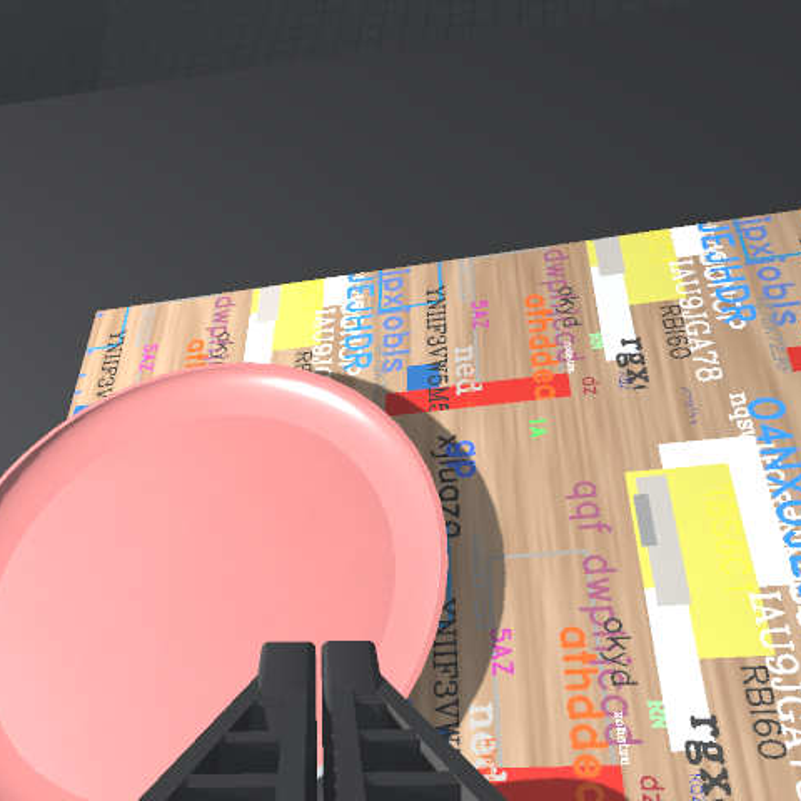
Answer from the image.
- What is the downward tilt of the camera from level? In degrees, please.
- roughly 50 degrees
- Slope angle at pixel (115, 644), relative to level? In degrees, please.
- roughly 0 degrees
